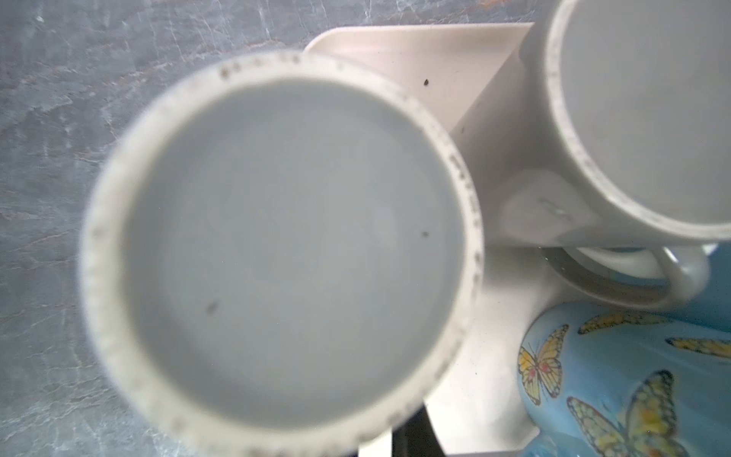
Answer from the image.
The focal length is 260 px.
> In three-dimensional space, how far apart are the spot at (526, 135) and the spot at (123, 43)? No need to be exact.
The spot at (526, 135) and the spot at (123, 43) are 27 cm apart.
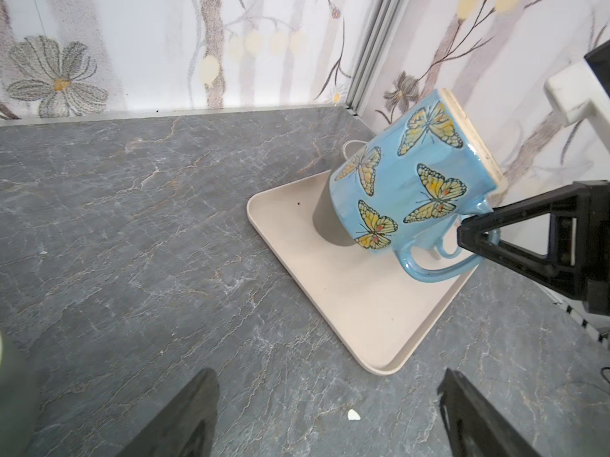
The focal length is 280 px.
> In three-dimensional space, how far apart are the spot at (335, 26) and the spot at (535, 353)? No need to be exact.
The spot at (335, 26) and the spot at (535, 353) are 68 cm apart.
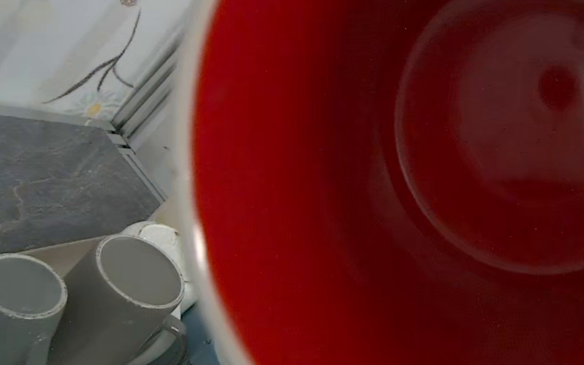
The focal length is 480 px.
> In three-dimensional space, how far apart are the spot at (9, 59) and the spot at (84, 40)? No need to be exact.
The spot at (9, 59) and the spot at (84, 40) are 9 cm apart.
